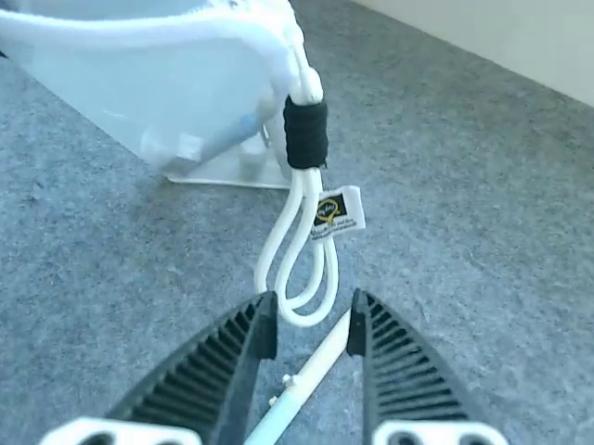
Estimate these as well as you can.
What's the 3D distance the surface at (412, 341) to the small printed tag at pixel (334, 211)?
=> 8.5 centimeters
What's the 3D distance the surface at (393, 201) to the surface at (349, 428)?
=> 16.7 centimeters
What's the 3D distance the surface at (187, 376) to the surface at (491, 336)?
=> 21.0 centimeters
What's the 3D distance the surface at (83, 300) to the surface at (18, 123)?
=> 23.1 centimeters
What's the camera depth reading for the small printed tag at pixel (334, 211)?
=> 17.9 centimeters
From the camera, how far is the surface at (412, 341)?
=> 10.2 centimeters
